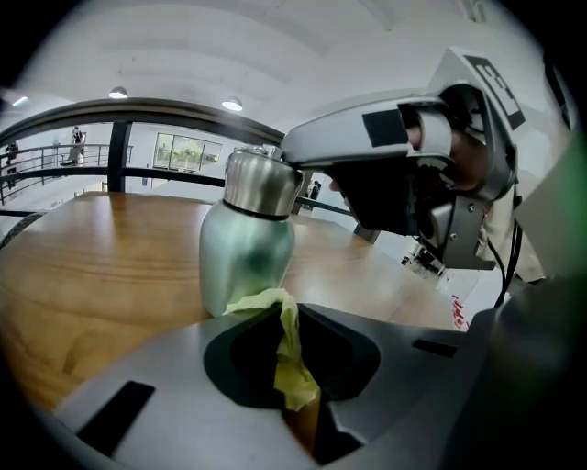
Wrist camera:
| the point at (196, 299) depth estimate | 113 mm. |
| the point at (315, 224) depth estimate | 567 mm. |
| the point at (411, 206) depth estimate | 93 mm. |
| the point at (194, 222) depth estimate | 249 mm. |
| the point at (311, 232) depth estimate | 443 mm. |
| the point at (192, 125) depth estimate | 309 mm. |
